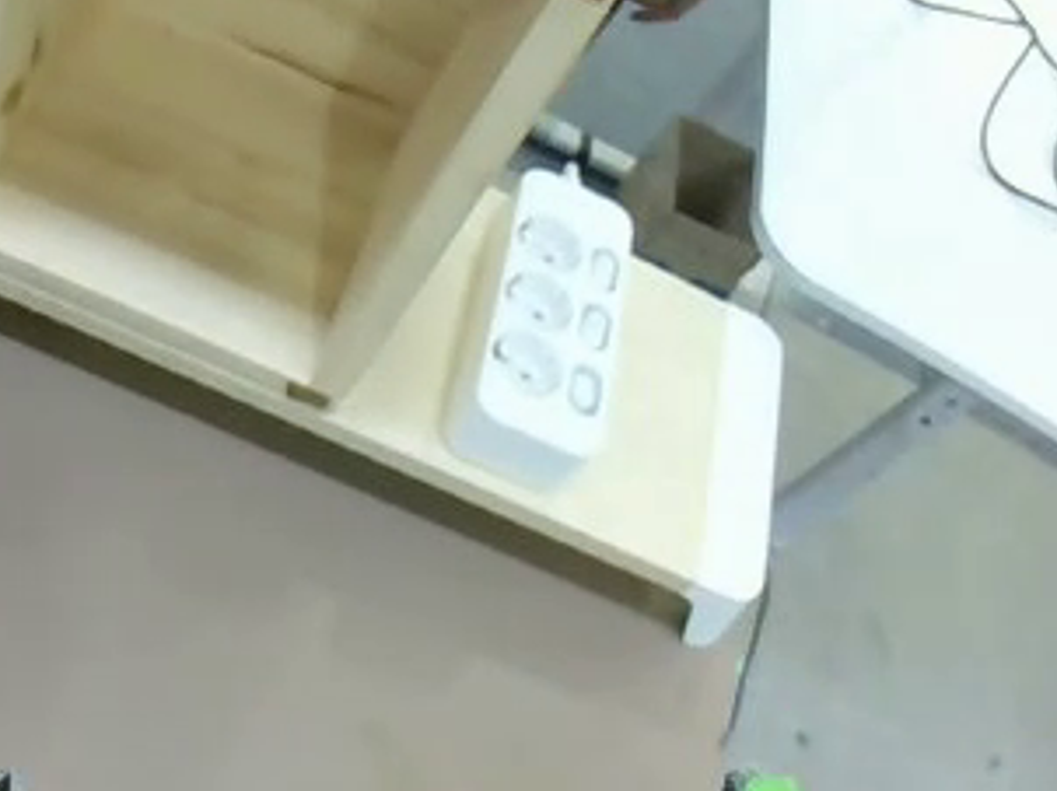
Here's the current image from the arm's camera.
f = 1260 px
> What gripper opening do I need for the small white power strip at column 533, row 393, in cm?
7.9 cm.
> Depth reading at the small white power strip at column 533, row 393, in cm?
60.1 cm.
